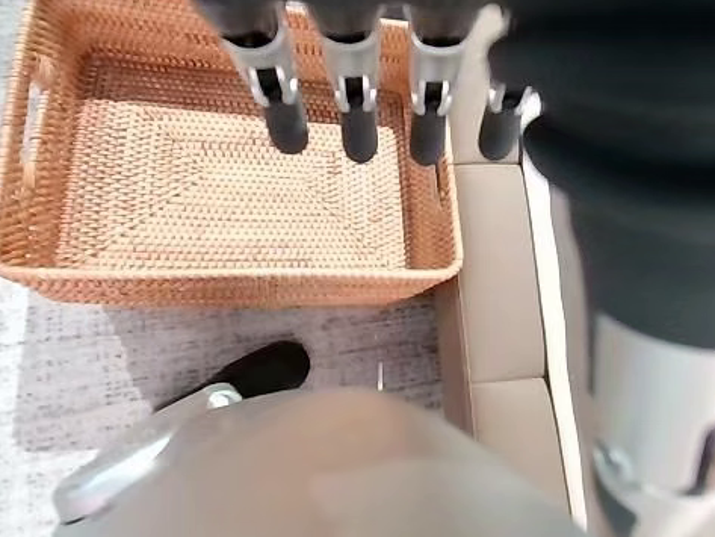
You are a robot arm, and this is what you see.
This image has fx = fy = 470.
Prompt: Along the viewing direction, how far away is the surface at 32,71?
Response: Roughly 49.7 centimetres.

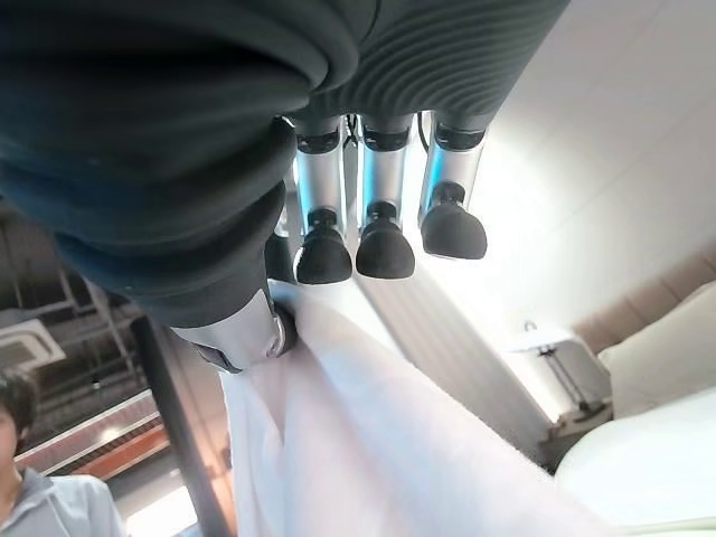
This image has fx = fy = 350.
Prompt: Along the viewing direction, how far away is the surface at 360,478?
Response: Roughly 10.9 centimetres.

